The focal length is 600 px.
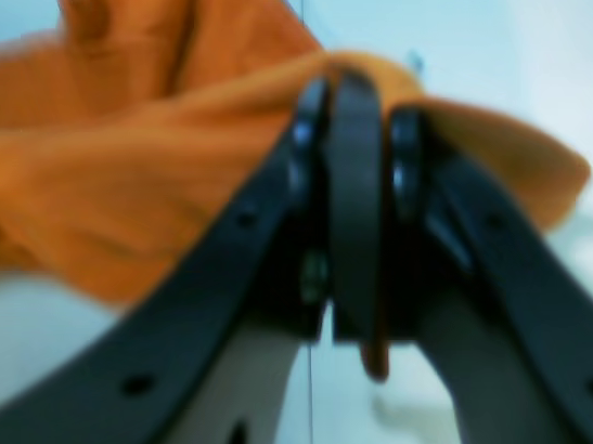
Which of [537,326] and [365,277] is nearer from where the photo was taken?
[537,326]

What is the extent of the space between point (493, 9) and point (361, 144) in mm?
211

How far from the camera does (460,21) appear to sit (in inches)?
10.77

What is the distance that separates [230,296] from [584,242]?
0.231 metres

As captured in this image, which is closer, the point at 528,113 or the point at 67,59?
the point at 528,113

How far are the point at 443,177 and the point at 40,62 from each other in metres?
0.314

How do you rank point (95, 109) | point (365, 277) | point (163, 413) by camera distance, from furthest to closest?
1. point (95, 109)
2. point (365, 277)
3. point (163, 413)

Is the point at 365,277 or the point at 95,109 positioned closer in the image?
the point at 365,277

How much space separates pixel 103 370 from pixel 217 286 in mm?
17

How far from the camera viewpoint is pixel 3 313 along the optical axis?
39.4 cm

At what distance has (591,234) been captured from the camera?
10.12 inches

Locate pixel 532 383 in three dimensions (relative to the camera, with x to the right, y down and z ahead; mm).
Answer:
(25, 17, 61)

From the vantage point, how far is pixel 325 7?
30.0cm

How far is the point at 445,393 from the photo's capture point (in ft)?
0.943

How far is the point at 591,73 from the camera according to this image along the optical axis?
0.252 metres

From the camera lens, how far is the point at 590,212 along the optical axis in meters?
0.256

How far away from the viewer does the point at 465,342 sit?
3.20 inches

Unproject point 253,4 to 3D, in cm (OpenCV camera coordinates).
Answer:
(-2.2, -11.4, 30.8)

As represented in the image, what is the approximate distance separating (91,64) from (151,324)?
292 mm

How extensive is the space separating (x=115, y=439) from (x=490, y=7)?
267 millimetres

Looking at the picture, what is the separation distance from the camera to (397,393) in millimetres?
296

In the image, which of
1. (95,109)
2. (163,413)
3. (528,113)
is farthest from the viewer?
(95,109)

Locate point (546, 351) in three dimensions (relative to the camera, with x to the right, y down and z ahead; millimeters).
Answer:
(27, 14, 61)
